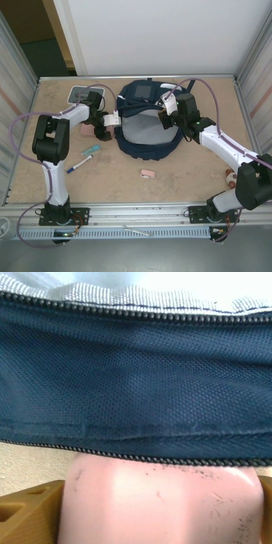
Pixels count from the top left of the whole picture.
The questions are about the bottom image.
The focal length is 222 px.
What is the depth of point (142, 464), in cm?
7.0
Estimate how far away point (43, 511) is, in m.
0.072
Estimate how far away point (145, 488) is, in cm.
6.8
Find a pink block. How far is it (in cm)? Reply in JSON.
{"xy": [148, 512], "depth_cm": 6.7}
